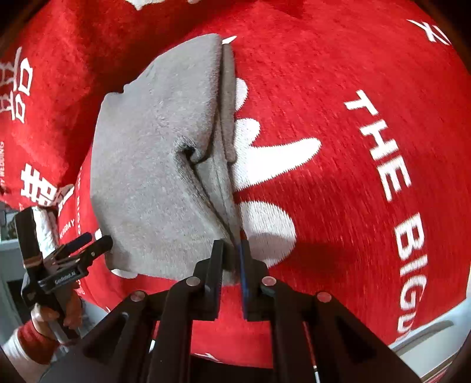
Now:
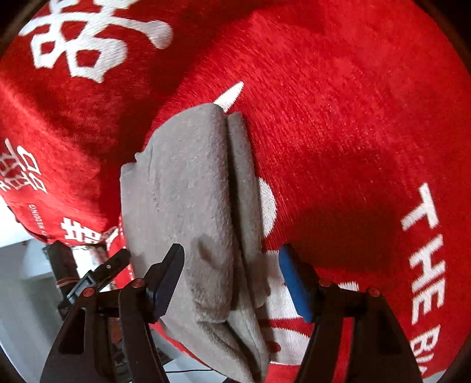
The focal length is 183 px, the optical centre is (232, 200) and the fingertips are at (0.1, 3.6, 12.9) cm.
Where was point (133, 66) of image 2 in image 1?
[166, 7]
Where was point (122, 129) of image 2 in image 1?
[128, 55]
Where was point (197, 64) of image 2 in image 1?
[207, 22]
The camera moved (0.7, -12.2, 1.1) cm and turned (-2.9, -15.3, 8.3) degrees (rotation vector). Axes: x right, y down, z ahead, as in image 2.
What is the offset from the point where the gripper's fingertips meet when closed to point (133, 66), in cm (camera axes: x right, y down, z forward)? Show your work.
Same point in image 1: (166, 7)
Lens distortion: too large to triangulate
Depth by eye: about 12.5 cm
Right of the camera: about -10.0 cm
Down from the camera: about -13.5 cm
From the fingertips = (right, down, depth) - fingertips = (-10.0, -13.5, 12.5) - (0.1, 3.6, 12.9) = (-10.1, -17.1, -0.4) cm
Between the fingers? no
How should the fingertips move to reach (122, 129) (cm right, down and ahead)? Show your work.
Same point in image 1: (128, 55)
Lens distortion: too large to triangulate
Depth by eye: about 20.6 cm
Right of the camera: about -15.4 cm
Down from the camera: about -9.9 cm
From the fingertips = (right, down, depth) - fingertips = (-15.4, -9.9, 20.6) - (0.1, 3.6, 12.9) = (-15.5, -13.5, 7.7) cm
Between the fingers? no
